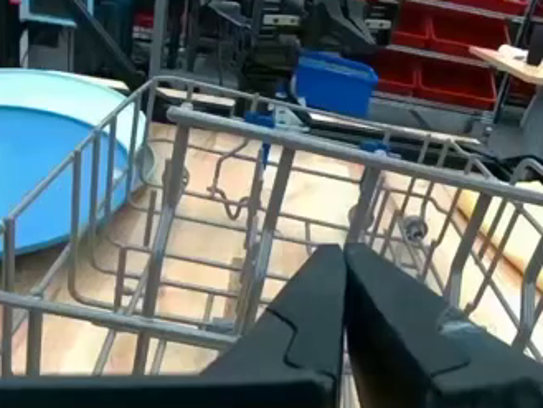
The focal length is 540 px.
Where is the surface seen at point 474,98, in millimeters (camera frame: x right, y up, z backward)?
(1408, 732, -3603)

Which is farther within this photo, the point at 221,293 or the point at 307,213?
the point at 307,213

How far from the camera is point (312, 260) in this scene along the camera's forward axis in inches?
3.86

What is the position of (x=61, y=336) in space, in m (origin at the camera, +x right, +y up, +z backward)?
(-0.135, -0.085, -0.352)

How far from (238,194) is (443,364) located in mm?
518

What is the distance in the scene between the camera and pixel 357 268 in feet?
0.308

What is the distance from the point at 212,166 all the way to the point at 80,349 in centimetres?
32.3

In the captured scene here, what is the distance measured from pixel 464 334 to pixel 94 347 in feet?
1.047

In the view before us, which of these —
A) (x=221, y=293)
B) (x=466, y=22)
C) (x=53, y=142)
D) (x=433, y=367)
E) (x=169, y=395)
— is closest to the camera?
(x=169, y=395)

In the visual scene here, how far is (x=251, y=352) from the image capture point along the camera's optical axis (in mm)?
64

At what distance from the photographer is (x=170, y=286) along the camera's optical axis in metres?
0.405

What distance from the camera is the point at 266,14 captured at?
0.565 metres

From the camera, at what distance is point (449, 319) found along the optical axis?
0.073 metres

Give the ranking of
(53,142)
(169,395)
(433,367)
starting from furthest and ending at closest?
(53,142) → (433,367) → (169,395)

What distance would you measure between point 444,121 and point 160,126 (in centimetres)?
328.9

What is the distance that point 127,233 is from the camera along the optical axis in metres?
0.474

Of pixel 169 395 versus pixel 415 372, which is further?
pixel 415 372

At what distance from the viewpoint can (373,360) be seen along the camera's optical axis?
0.261ft

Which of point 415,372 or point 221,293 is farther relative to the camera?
point 221,293

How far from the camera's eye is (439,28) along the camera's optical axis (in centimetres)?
351.2

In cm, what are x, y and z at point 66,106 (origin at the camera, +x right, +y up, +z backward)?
(-23.5, 11.3, -61.4)

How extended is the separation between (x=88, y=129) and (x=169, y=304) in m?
0.229

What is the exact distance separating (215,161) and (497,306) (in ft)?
1.143
